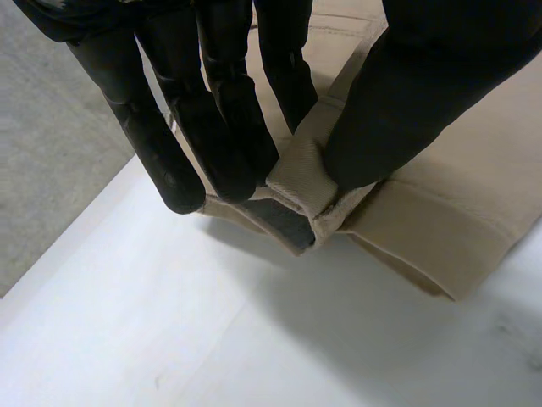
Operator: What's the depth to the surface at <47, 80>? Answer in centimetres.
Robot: Approximately 55.8 centimetres.
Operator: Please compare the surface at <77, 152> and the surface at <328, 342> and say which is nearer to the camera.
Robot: The surface at <328, 342> is in front.
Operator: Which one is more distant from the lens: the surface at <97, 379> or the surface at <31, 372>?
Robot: The surface at <31, 372> is more distant.
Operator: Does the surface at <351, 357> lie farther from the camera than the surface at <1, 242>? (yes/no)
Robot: No
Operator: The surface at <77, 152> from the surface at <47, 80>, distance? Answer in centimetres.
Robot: About 12.6 centimetres apart.
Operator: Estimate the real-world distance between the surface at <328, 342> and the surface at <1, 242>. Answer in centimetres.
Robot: I get 59.4 centimetres.
